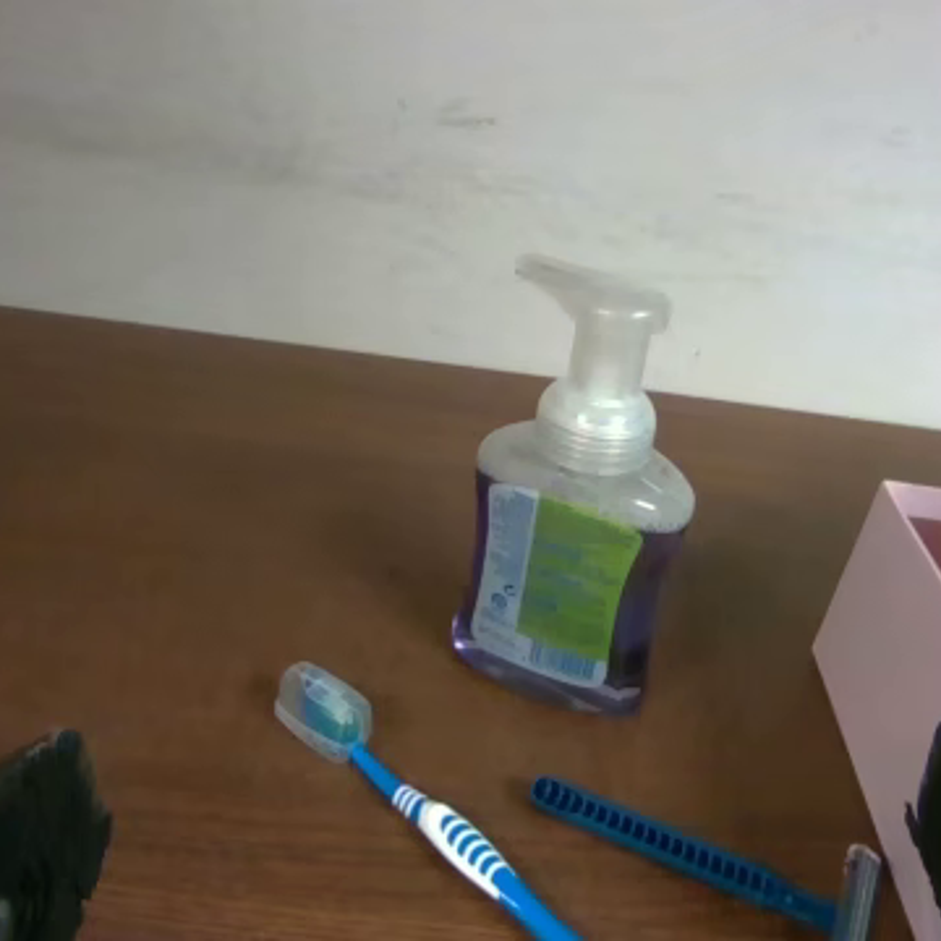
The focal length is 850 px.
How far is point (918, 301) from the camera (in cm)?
59.9
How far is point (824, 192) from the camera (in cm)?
56.3
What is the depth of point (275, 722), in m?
0.315
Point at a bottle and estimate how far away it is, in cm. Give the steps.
Pixel: (586, 500)
Edges: (478, 465), (690, 511)
Size in pixels = √((690 − 478)² + (511 − 465)²) = 217 px
Real size ≈ 7.6 cm
Depth = focal length × real size / size in pixels = 850 × 7.6 / 217 = 29.8 cm
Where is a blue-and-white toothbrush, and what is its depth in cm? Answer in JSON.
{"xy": [320, 704], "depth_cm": 30.1}
